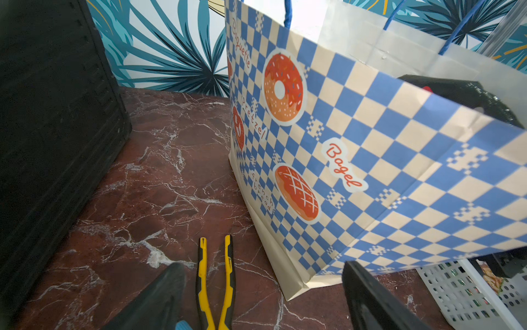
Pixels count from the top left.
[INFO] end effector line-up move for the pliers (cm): left 8; down 16
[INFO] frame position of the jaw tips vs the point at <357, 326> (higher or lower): higher
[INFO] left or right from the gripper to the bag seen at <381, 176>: right
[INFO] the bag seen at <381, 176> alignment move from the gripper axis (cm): right 7; up 3
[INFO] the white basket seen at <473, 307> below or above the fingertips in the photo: below
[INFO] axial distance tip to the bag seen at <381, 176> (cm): 3
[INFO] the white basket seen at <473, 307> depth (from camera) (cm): 24
